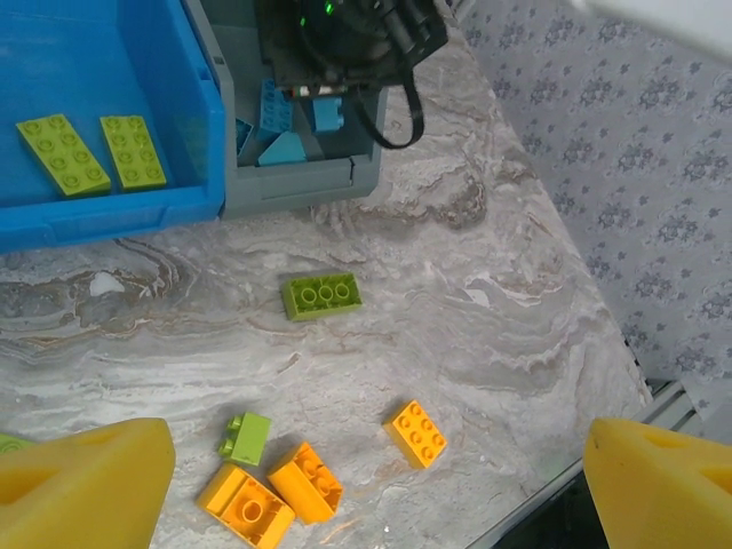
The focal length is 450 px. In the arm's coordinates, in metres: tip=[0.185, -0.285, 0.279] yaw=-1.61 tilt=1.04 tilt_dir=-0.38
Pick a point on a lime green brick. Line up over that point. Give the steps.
Lime green brick: at (313, 297)
Going straight down, the gripper lands at: (179, 495)
Offset right in the image ≈ 0.074 m
Offset up in the image ≈ 0.152 m
Image right, in the arm's axes = (cos(yaw), sin(yaw)) = (cos(-1.61), sin(-1.61)) = (-0.039, -0.999)
Image up, in the arm's axes = (-sin(yaw), cos(yaw)) = (0.999, -0.039)
Move = offset right · image right + offset up · image up = 0.074 · (-0.039, -0.999) + 0.152 · (0.999, -0.039) = (0.149, -0.080) m
Target = tip + move = (0.185, -0.285) + (0.149, -0.080) = (0.334, -0.365) m
Length of the move = √(0.149² + (-0.080)²) = 0.169 m
Lined up before the move (within 0.02 m)? 0.169 ≥ 0.02, so no
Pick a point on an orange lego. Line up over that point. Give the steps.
Orange lego: at (235, 498)
Going straight down, the gripper lands at: (179, 495)
Offset right in the image ≈ 0.031 m
Offset up in the image ≈ -0.002 m
Image right, in the arm's axes = (cos(yaw), sin(yaw)) = (cos(-1.61), sin(-1.61)) = (-0.039, -0.999)
Image up, in the arm's axes = (-sin(yaw), cos(yaw)) = (0.999, -0.039)
Move = offset right · image right + offset up · image up = 0.031 · (-0.039, -0.999) + (-0.002) · (0.999, -0.039) = (-0.003, -0.031) m
Target = tip + move = (0.185, -0.285) + (-0.003, -0.031) = (0.182, -0.316) m
Length of the move = √((-0.003)² + (-0.031)²) = 0.031 m
Lined up before the move (within 0.02 m)? 0.031 ≥ 0.02, so no
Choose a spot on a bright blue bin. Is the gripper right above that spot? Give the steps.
Bright blue bin: at (87, 60)
Going straight down, the gripper lands at: (179, 495)
Offset right in the image ≈ -0.145 m
Offset up in the image ≈ 0.331 m
Image right, in the arm's axes = (cos(yaw), sin(yaw)) = (cos(-1.61), sin(-1.61)) = (-0.039, -0.999)
Image up, in the arm's axes = (-sin(yaw), cos(yaw)) = (0.999, -0.039)
Move = offset right · image right + offset up · image up = -0.145 · (-0.039, -0.999) + 0.331 · (0.999, -0.039) = (0.336, 0.132) m
Target = tip + move = (0.185, -0.285) + (0.336, 0.132) = (0.521, -0.153) m
Length of the move = √(0.336² + 0.132²) = 0.361 m
Lined up (within 0.02 m)? 0.361 ≥ 0.02, so no
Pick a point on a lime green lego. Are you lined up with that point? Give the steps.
Lime green lego: at (52, 137)
Going straight down, the gripper lands at: (179, 495)
Offset right in the image ≈ -0.139 m
Offset up in the image ≈ 0.228 m
Image right, in the arm's axes = (cos(yaw), sin(yaw)) = (cos(-1.61), sin(-1.61)) = (-0.039, -0.999)
Image up, in the arm's axes = (-sin(yaw), cos(yaw)) = (0.999, -0.039)
Move = offset right · image right + offset up · image up = -0.139 · (-0.039, -0.999) + 0.228 · (0.999, -0.039) = (0.233, 0.130) m
Target = tip + move = (0.185, -0.285) + (0.233, 0.130) = (0.418, -0.155) m
Length of the move = √(0.233² + 0.130²) = 0.267 m
Lined up (within 0.02 m)? 0.267 ≥ 0.02, so no
